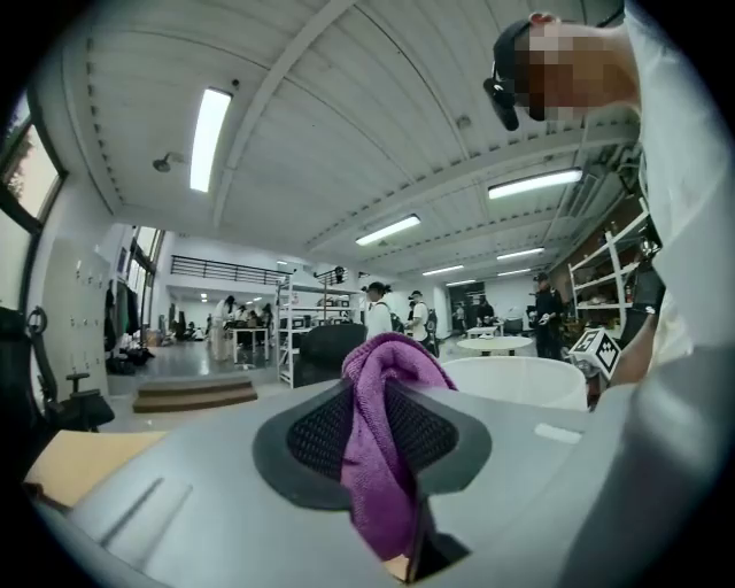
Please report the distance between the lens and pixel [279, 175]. 1.76 meters.
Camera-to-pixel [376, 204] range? 2.50 meters.
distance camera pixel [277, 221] 2.74 meters.
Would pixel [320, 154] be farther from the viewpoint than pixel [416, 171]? No.
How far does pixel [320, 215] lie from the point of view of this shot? 2.75 meters.
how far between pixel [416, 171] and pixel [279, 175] 1.69 meters.
